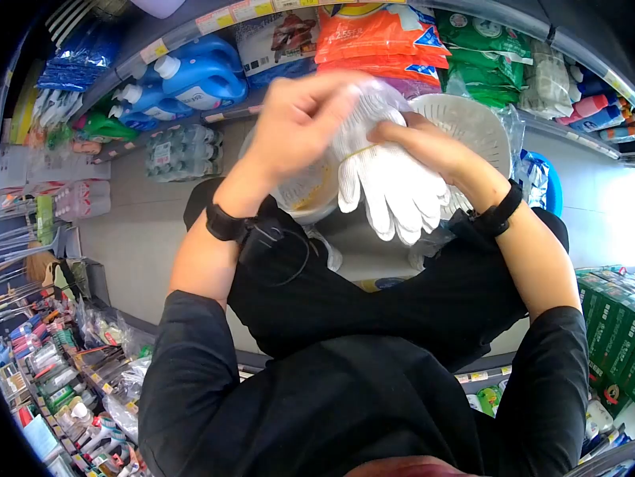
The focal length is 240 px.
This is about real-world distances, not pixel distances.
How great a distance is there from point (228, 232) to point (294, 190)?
1.395 feet

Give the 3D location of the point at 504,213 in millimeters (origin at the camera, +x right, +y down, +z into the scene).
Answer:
(218, -28, 222)

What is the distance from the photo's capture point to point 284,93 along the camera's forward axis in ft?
0.573

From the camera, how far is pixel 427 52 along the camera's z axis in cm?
36.4

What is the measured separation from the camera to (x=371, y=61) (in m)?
0.446

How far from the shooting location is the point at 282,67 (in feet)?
1.868

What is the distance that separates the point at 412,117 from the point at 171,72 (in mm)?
557

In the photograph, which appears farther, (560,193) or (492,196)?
(560,193)

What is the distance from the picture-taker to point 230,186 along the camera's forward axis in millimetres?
247

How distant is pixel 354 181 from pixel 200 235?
0.689ft

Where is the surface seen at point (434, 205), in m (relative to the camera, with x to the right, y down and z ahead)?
(0.146, -0.041, 0.280)

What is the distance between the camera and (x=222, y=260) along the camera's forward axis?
0.970 ft

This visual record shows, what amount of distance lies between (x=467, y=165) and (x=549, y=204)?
649 millimetres

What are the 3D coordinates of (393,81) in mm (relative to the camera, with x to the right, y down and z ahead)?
(186, -400, 505)

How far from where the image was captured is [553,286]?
19.1 cm

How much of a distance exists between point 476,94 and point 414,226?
20.70 inches

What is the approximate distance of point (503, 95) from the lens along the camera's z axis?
17.76 inches

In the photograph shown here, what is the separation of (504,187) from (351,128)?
203 mm

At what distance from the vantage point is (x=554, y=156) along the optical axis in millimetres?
902
